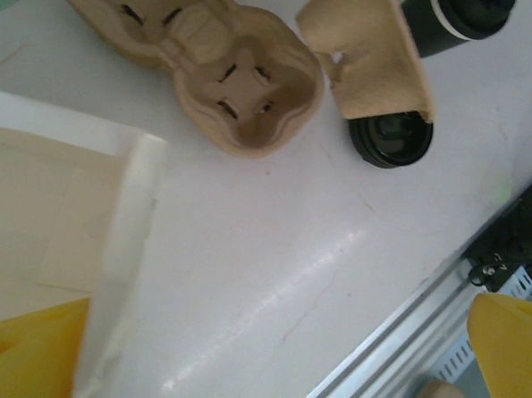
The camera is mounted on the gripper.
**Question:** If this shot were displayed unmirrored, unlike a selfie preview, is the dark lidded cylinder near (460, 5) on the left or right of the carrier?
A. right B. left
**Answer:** A. right

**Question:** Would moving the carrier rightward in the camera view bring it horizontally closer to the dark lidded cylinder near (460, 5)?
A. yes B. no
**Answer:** A. yes

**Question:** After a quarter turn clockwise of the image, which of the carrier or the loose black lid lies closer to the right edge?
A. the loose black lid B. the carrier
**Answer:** B. the carrier

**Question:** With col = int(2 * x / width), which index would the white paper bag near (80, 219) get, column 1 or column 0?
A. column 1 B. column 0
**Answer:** B. column 0

